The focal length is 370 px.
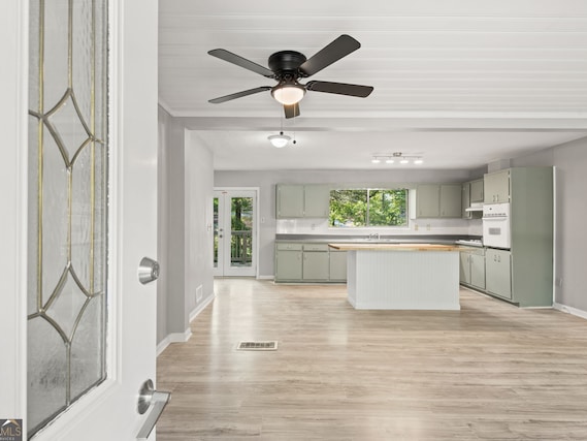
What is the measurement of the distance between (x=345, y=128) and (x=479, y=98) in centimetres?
132

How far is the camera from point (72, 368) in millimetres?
551

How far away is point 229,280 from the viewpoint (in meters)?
7.87

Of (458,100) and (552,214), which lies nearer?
(458,100)

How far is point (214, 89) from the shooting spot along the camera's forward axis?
11.0 feet

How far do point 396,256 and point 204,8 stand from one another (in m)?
4.25

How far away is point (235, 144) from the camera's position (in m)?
5.58

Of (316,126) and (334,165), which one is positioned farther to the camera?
(334,165)

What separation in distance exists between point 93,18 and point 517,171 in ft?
20.6

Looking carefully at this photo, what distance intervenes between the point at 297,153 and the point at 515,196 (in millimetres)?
3443

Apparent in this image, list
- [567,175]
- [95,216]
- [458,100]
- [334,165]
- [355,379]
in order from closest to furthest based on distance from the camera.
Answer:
[95,216], [355,379], [458,100], [567,175], [334,165]

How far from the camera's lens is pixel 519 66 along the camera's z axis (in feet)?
9.49

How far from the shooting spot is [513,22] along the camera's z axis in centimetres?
231

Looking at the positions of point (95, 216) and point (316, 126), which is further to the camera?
point (316, 126)

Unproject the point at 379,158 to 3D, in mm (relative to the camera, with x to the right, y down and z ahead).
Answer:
(1526, -1105, 6596)

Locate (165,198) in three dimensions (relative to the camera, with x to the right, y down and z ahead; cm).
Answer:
(-135, -23, 385)

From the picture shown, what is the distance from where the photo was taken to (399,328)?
4.38 m

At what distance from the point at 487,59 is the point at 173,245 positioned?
332 cm

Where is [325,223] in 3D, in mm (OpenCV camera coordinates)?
(696, 69, 8061)

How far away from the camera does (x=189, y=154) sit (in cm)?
418

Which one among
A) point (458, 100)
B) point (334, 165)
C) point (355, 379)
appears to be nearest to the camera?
point (355, 379)

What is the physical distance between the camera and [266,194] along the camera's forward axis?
8.05 metres

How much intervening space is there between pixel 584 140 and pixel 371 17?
448cm
